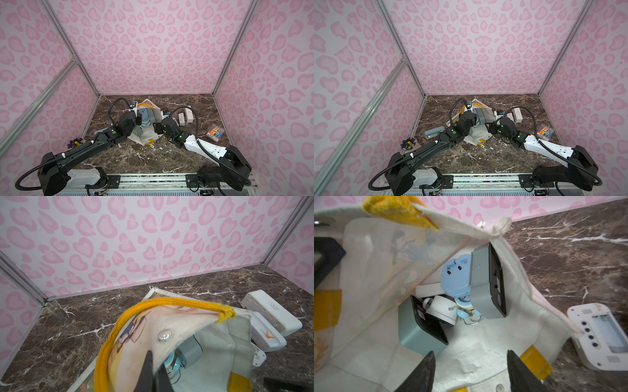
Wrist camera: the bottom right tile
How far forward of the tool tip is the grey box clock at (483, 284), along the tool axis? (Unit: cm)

Something like 11.7 cm.

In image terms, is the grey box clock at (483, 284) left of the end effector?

No

